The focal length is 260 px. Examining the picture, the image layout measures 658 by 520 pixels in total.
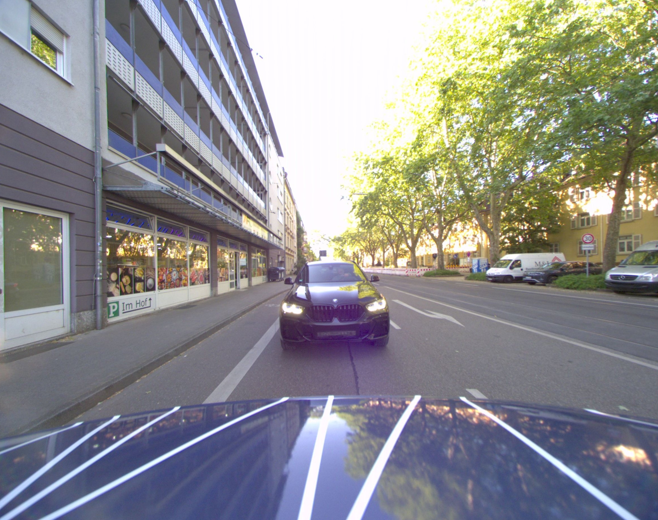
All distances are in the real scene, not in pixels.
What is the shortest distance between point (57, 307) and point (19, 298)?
62 cm

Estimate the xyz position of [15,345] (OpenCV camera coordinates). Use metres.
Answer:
(-5.23, 1.43, 4.31)

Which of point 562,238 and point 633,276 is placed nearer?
point 633,276

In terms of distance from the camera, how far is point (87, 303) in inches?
217

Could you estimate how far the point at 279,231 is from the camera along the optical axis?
3228cm

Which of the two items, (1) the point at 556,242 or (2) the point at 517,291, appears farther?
(1) the point at 556,242

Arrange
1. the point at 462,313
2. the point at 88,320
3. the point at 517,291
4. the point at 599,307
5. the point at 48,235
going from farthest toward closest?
the point at 517,291, the point at 599,307, the point at 462,313, the point at 88,320, the point at 48,235

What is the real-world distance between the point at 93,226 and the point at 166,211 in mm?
3097

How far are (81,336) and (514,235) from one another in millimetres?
39928

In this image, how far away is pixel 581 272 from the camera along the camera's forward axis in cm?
1693

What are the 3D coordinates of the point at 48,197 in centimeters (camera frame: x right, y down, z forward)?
(-517, -114, 482)

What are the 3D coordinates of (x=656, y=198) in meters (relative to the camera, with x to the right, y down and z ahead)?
(27.17, -5.05, 21.08)

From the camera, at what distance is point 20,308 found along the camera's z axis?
174 inches

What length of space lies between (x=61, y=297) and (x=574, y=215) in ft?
131

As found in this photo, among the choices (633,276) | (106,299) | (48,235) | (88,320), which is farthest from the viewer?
(633,276)

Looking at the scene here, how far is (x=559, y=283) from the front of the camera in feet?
50.6

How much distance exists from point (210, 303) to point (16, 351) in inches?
261

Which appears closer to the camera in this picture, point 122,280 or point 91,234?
point 91,234

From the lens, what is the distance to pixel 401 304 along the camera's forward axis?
10494 millimetres

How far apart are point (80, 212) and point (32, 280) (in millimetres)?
1590

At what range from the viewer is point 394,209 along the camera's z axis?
3641 centimetres

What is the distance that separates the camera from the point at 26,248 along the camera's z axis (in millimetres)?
4564

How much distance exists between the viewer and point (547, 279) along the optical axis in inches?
666
